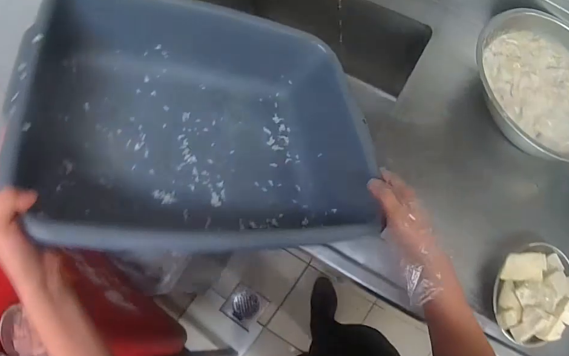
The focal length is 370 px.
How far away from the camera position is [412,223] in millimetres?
458

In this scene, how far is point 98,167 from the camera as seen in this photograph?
1.525ft

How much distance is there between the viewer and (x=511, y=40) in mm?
649

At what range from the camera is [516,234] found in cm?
62.8

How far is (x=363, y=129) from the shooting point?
0.57m

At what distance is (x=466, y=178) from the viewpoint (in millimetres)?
648

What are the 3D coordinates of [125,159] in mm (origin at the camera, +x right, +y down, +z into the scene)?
(-225, -24, 494)

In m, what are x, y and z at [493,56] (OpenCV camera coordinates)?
(0.427, -0.235, 0.638)

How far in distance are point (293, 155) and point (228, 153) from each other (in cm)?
12.6

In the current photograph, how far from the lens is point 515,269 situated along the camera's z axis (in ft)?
1.67

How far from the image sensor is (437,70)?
2.421 ft

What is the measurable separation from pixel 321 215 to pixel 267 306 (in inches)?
37.18

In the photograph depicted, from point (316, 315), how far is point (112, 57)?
3.639ft

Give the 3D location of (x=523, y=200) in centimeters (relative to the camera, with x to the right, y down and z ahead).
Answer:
(48.8, 5.7, 64.8)

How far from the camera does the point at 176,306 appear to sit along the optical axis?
1.38 m
